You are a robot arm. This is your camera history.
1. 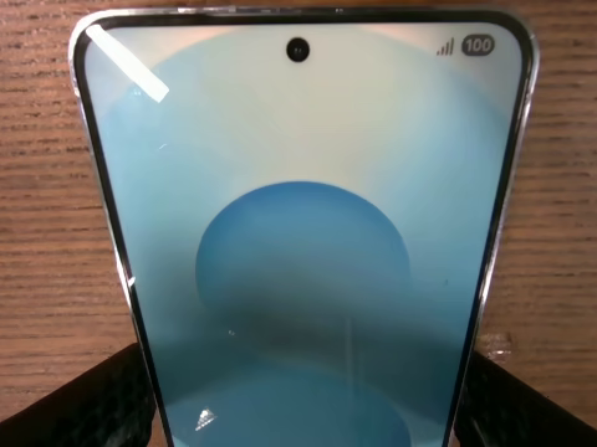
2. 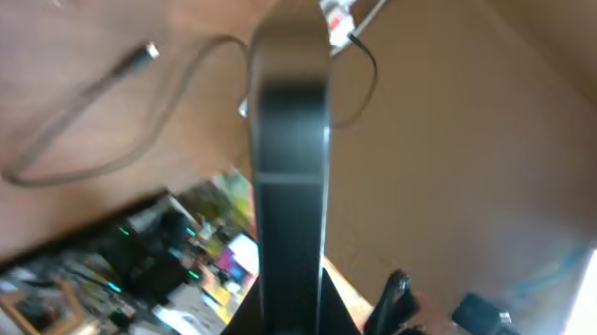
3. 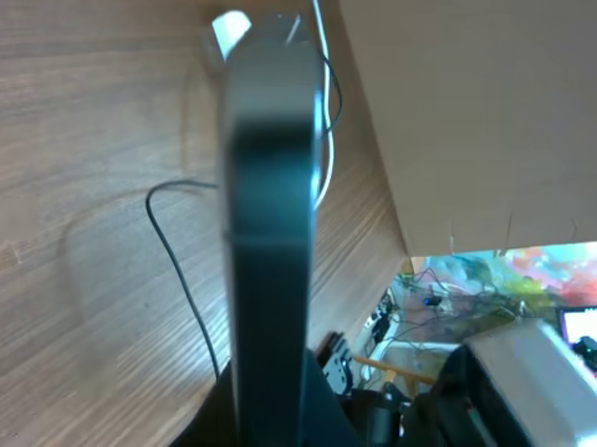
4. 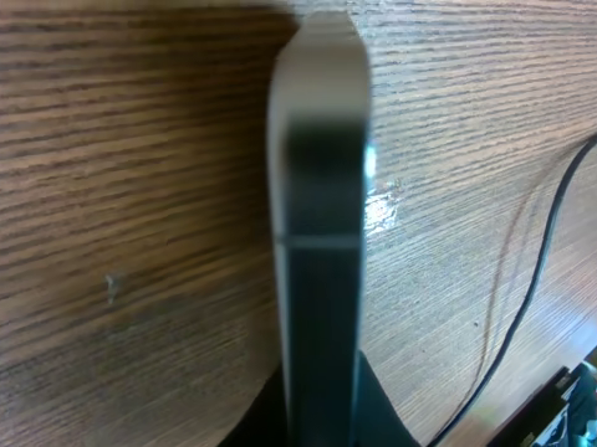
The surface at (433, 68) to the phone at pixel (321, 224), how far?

The distance of the surface at (433, 68) from the phone at pixel (321, 224) is about 9.7cm.

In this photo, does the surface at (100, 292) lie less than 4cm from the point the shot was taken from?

no

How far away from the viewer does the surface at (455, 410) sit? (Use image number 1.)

The surface at (455, 410) has a depth from the camera of 9.0cm.

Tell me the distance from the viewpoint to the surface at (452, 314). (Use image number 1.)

The camera is separated from the surface at (452, 314) by 8.0cm.

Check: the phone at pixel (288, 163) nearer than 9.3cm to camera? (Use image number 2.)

yes

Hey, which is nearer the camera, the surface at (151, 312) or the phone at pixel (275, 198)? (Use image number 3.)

Between the surface at (151, 312) and the phone at pixel (275, 198), the one closer to the camera is the phone at pixel (275, 198).

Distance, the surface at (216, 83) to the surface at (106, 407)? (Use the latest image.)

The Euclidean distance from the surface at (216, 83) to the surface at (106, 407) measures 8.6cm.

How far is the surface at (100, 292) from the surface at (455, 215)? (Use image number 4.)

The segment joining the surface at (100, 292) and the surface at (455, 215) has a length of 13.4cm.

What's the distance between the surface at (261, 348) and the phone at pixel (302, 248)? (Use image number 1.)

Measured in 3D, the distance from the surface at (261, 348) to the phone at pixel (302, 248) is 2.5cm.

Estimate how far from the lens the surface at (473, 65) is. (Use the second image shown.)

Seen from the camera, the surface at (473, 65) lies at a depth of 78.1cm.

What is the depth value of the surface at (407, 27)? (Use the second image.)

The estimated depth of the surface at (407, 27) from the camera is 81.6cm.

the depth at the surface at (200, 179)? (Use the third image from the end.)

Measured from the camera, the surface at (200, 179) is 80.2cm away.

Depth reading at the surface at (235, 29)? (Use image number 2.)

The range from the camera to the surface at (235, 29) is 36.4cm.

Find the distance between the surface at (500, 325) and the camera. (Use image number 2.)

Measured from the camera, the surface at (500, 325) is 32.9cm away.

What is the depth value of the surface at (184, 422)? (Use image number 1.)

The surface at (184, 422) appears at a camera distance of 9.4cm.

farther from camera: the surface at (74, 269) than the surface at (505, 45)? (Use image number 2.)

no

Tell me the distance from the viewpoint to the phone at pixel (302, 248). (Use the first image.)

The phone at pixel (302, 248) is at a depth of 7.5cm.

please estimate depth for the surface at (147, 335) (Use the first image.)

The surface at (147, 335) appears at a camera distance of 8.4cm.

